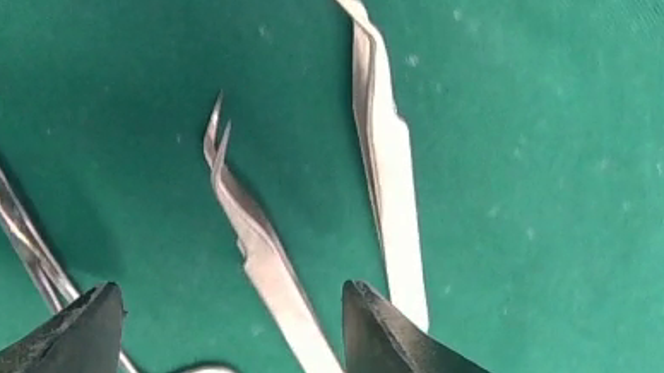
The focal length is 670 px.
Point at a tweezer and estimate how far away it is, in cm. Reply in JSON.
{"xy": [382, 130], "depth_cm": 14.0}
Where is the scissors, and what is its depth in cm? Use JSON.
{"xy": [43, 267], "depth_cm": 14.8}
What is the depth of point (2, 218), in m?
0.14
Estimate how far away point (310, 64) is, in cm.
13.1
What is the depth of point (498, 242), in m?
0.17
